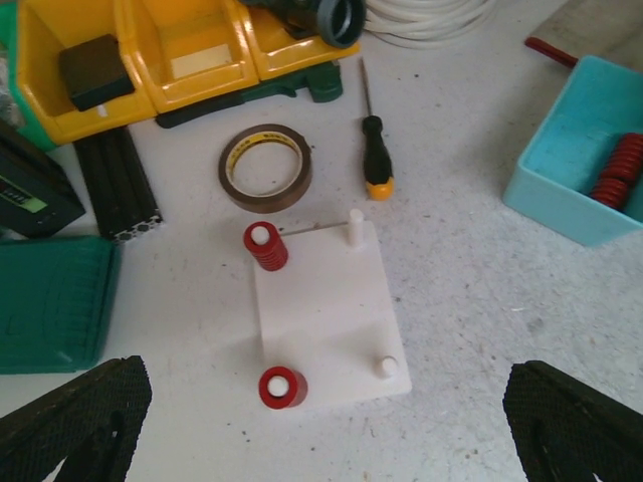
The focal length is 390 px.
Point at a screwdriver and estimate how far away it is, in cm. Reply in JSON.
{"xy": [375, 151], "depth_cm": 39.4}
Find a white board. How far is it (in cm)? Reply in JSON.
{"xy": [327, 311], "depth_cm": 35.0}
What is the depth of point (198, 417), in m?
0.340
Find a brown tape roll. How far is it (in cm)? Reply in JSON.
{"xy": [265, 166], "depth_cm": 43.0}
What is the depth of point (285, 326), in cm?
34.9
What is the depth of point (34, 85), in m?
0.410
